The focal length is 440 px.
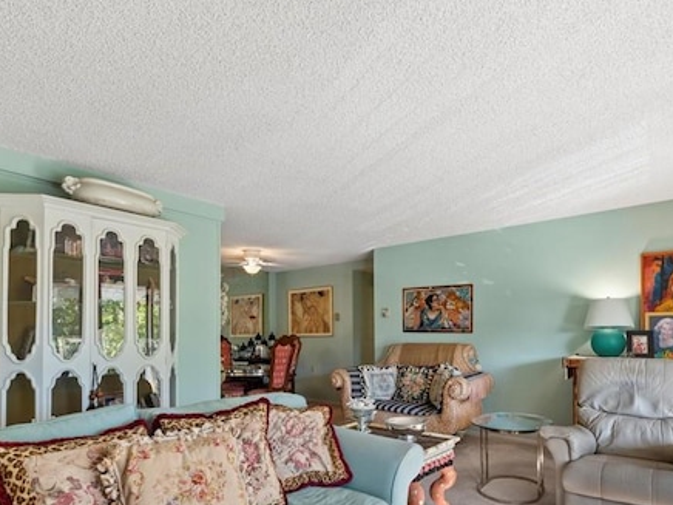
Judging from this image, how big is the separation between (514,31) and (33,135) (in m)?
2.49

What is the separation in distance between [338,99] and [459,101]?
57cm

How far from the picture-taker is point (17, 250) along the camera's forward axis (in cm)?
262

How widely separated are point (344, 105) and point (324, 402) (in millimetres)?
5827

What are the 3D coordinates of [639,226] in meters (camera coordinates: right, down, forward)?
(2.82, -0.24, 3.98)

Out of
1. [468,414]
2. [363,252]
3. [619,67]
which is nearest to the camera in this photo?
[619,67]

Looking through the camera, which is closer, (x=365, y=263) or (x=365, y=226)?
(x=365, y=226)

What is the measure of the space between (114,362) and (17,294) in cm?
65

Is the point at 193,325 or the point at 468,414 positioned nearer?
the point at 193,325

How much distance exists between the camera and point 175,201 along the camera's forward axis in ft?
11.8

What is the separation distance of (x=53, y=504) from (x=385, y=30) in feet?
6.23

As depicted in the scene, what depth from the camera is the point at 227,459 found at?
66.4 inches

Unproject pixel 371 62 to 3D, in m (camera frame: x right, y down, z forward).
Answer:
(0.14, -0.75, 1.80)

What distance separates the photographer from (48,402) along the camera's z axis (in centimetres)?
248

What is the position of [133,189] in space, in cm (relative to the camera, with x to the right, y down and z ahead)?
(-136, -41, 308)

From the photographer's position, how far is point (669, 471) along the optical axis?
2218 mm

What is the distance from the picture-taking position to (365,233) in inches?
201

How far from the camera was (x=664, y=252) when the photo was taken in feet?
12.5

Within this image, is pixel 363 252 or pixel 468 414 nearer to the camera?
pixel 468 414

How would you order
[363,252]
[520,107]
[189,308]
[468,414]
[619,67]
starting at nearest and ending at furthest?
[619,67] → [520,107] → [189,308] → [468,414] → [363,252]

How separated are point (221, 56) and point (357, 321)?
565 cm

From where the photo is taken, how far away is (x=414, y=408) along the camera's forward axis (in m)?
4.32

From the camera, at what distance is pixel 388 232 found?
5054mm
